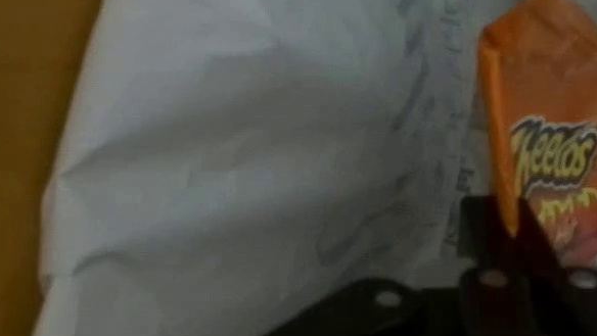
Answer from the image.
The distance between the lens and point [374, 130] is 19.6 cm.
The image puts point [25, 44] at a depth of 13.0 cm.
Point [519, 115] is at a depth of 14.8 cm.
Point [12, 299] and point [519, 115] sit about 10.2 cm from each other.
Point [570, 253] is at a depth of 16.9 cm.
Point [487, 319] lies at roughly 11.0 cm from the camera.
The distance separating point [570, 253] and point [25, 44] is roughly 12.2 cm.
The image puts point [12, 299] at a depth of 14.1 cm.
